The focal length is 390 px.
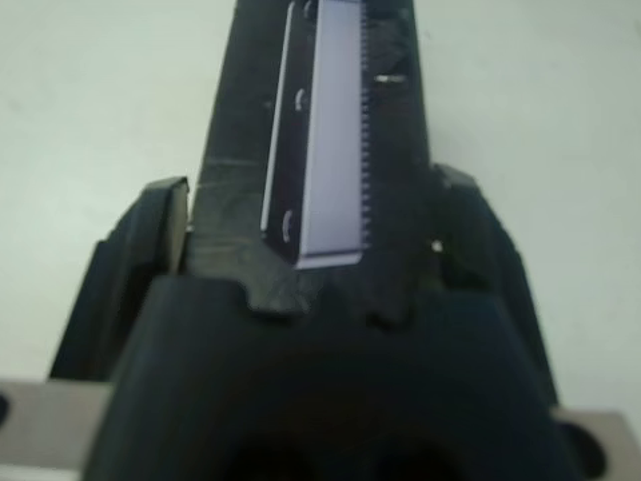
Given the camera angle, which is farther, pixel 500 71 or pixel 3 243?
pixel 500 71

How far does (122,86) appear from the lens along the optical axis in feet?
0.597

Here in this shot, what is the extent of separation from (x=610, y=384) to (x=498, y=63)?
15.9 cm

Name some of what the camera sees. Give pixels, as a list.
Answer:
- lid (319,116)

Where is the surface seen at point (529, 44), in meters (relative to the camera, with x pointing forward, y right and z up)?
(0.214, 0.114, 0.107)

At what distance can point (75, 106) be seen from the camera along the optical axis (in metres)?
0.176

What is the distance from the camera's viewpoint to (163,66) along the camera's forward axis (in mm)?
187

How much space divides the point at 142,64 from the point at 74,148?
5.4cm

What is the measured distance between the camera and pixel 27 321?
0.150 m

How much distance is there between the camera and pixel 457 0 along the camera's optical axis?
21.9cm

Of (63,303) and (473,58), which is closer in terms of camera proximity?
(63,303)

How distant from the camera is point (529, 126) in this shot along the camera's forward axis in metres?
0.200

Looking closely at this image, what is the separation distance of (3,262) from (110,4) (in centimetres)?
14.0

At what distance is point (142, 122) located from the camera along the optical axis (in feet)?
0.584

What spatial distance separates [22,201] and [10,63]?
0.075m

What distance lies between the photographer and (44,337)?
14.9cm

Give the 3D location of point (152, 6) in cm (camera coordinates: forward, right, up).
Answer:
(19.6, -8.9, 12.4)
